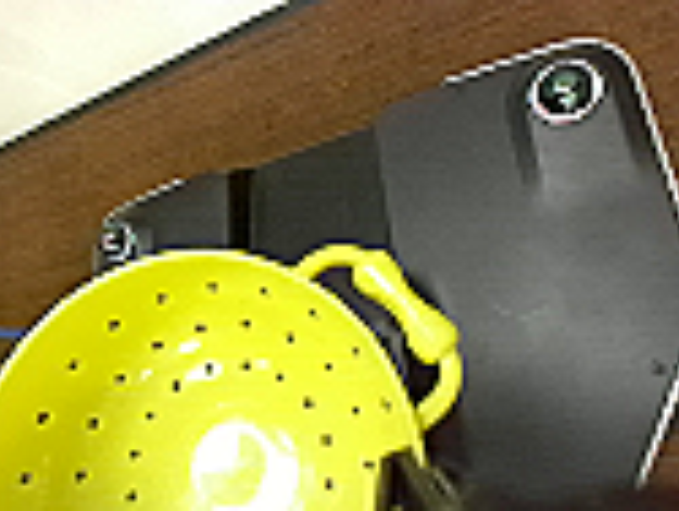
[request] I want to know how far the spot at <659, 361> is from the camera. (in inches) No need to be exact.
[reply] 14
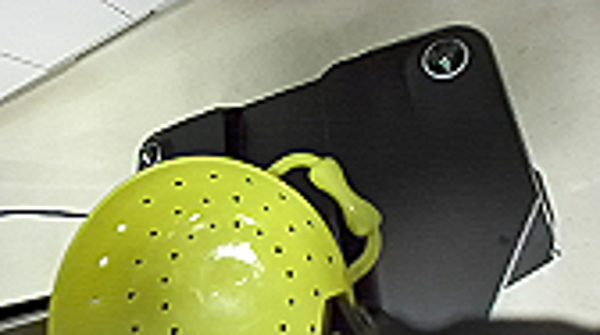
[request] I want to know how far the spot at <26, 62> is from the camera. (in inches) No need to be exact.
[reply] 46
